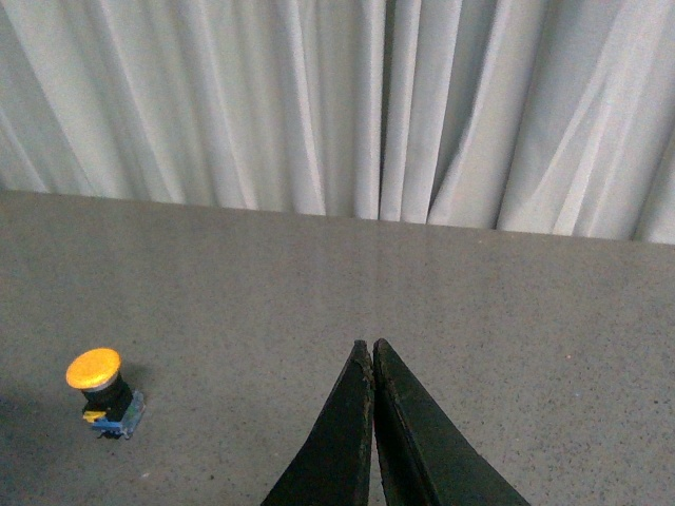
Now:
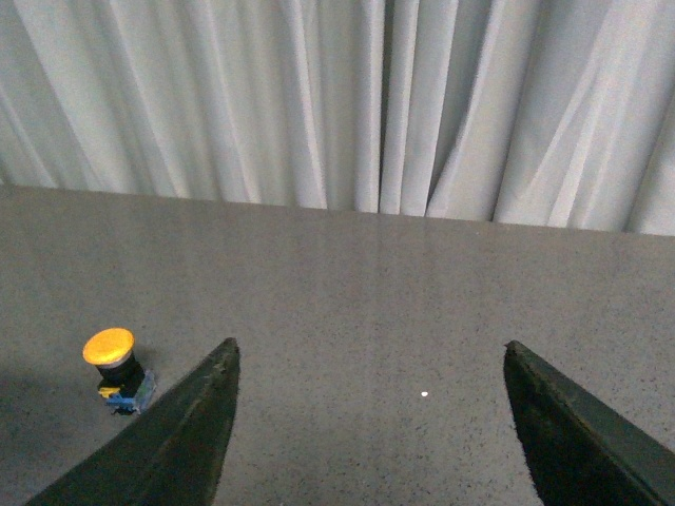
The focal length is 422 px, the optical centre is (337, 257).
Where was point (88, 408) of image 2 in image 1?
[72, 432]
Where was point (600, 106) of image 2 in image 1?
[609, 112]
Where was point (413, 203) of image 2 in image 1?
[415, 210]
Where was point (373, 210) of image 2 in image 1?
[373, 217]
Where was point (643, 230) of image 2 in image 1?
[652, 239]
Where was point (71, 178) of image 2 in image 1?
[63, 183]
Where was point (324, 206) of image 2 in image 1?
[323, 212]
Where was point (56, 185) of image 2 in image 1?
[48, 189]
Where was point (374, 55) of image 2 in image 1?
[375, 58]
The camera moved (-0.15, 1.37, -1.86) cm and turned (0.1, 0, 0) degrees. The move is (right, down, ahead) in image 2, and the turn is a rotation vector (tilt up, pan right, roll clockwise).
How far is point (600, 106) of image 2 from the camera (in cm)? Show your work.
In image 1: (609, 112)
Lens distortion: small
Without the rotation = (609, 112) rotated by (-0.1, 0, 0) degrees = (609, 113)
Shift in x = 609 - 600 = 9 px, too small to triangulate
Depth by eye ≈ 50.5 cm
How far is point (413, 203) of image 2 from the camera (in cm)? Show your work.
In image 1: (415, 210)
Lens distortion: small
Without the rotation = (415, 210) rotated by (-0.1, 0, 0) degrees = (415, 211)
Shift in y = 211 - 203 = 8 px, too small to triangulate
Depth by eye ≈ 65.0 cm
